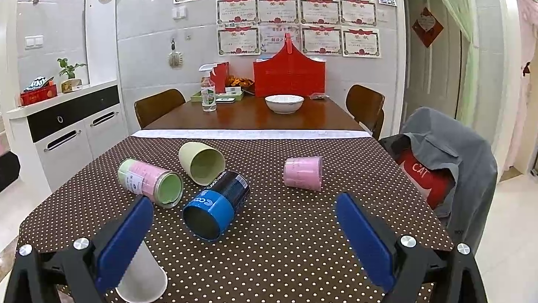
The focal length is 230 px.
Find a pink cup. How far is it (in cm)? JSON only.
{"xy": [302, 171], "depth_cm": 40.7}
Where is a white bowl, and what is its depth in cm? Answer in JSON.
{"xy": [281, 104], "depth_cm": 92.3}
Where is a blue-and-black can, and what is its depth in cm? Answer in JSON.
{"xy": [209, 215], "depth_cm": 29.2}
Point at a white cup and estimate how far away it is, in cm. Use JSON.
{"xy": [143, 284], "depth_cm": 19.9}
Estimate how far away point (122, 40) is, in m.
1.524
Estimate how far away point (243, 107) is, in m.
1.091
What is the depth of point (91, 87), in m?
1.313
